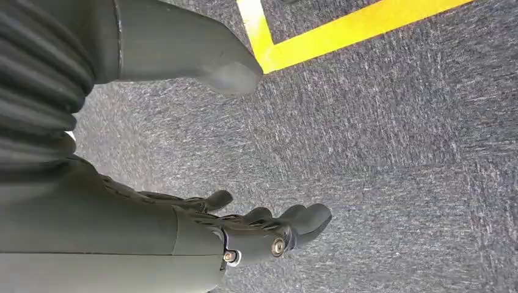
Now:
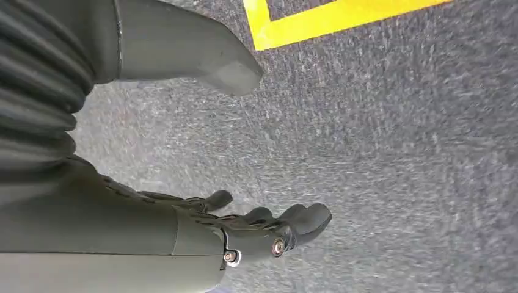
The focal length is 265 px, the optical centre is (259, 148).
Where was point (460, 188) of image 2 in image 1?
[489, 197]
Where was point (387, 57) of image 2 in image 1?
[394, 69]
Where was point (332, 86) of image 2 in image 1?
[340, 102]
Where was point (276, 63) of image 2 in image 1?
[282, 85]
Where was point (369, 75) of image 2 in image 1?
[377, 88]
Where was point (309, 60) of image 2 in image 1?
[315, 78]
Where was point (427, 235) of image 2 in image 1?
[459, 252]
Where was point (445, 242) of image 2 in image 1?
[479, 257]
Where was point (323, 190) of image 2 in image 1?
[340, 209]
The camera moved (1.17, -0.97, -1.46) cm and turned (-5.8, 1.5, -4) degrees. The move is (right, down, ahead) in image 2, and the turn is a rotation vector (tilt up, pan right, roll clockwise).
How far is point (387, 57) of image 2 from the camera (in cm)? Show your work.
In image 1: (394, 69)
Lens distortion: small
Without the rotation = (394, 69) rotated by (5.8, -1.5, 4) degrees = (396, 50)
Disparity in x = 396 - 387 = 9 px, too small to triangulate
Estimated depth ≈ 56.1 cm
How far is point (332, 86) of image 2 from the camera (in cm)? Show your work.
In image 1: (340, 102)
Lens distortion: small
Without the rotation = (340, 102) rotated by (5.8, -1.5, 4) degrees = (338, 80)
Disparity in x = 338 - 332 = 6 px, too small to triangulate
Estimated depth ≈ 64.2 cm
